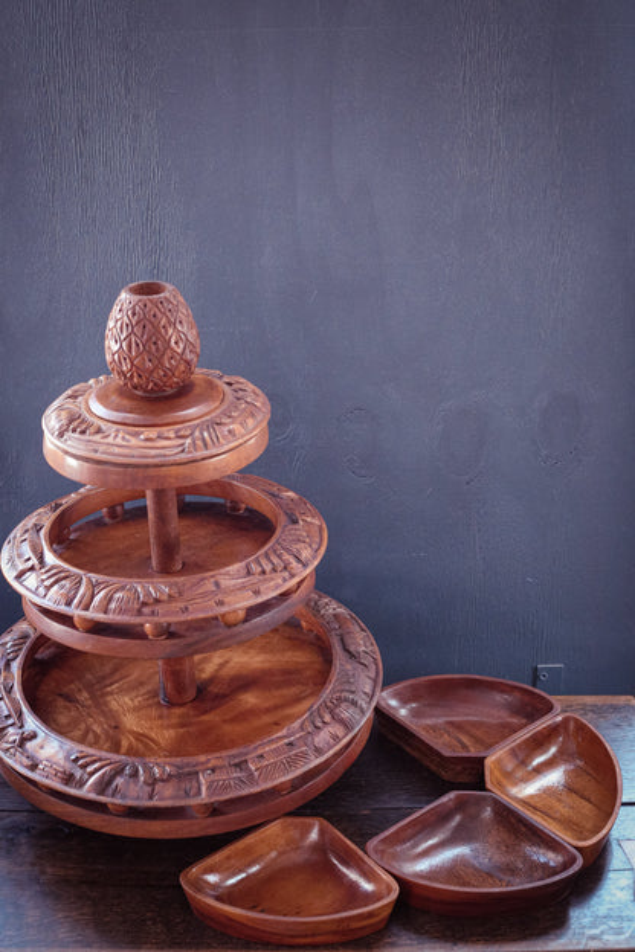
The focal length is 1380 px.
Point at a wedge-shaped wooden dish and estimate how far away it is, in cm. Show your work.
Location: (475, 858)
Opposite edges: (367, 845), (580, 867)
Span in the image = √((580 − 367)² + (867 − 845)²) = 214 px
True span ≈ 17.3 cm
Distance from the camera = focal length × true span ÷ span in the image = 1380 × 17.3 ÷ 214 = 111.6 cm
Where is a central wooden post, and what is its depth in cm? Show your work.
Location: (168, 563)
Opposite edges: (159, 490), (177, 704)
Span in the image = √((177 − 159)² + (704 − 490)²) = 215 px
True span ≈ 17.5 cm
Distance from the camera = focal length × true span ÷ span in the image = 1380 × 17.5 ÷ 215 = 112.3 cm
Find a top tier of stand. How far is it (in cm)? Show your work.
Location: (154, 405)
Opposite edges: (45, 440), (246, 380)
Span in the image = √((246 − 45)² + (440 − 380)²) = 210 px
True span ≈ 16.0 cm
Distance from the camera = focal length × true span ÷ span in the image = 1380 × 16.0 ÷ 210 = 105.1 cm
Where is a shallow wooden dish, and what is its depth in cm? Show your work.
Location: (292, 885)
Opposite edges: (180, 881), (397, 890)
Span in the image = √((397 − 180)² + (890 − 881)²) = 217 px
True span ≈ 17.0 cm
Distance from the camera = focal length × true span ÷ span in the image = 1380 × 17.0 ÷ 217 = 108.1 cm
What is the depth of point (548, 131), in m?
1.26
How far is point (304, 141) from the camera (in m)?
1.26
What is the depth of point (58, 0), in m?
1.21
